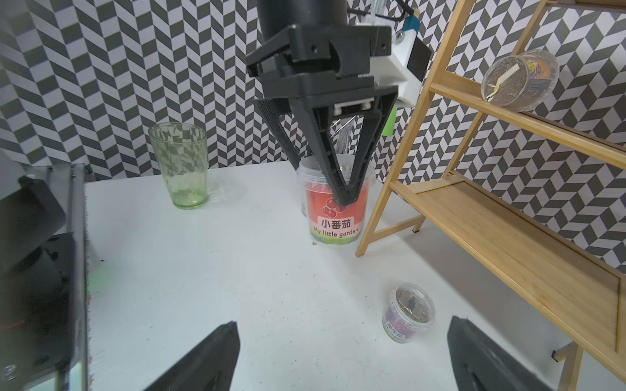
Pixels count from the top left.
<question>Say which is more distant from the camera: pixel [310, 177] or pixel [202, 316].
(1) pixel [202, 316] (2) pixel [310, 177]</question>
<answer>1</answer>
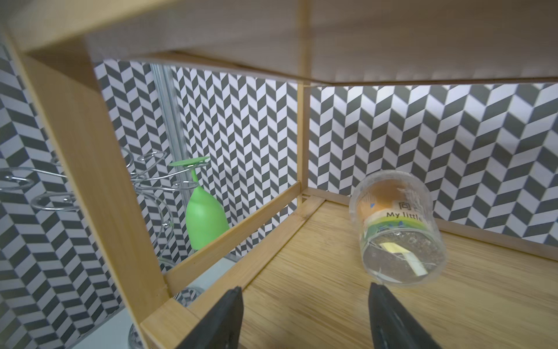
<question>Say which is more distant from the camera: pixel [491, 161] or pixel [300, 277].
(1) pixel [491, 161] (2) pixel [300, 277]</question>
<answer>1</answer>
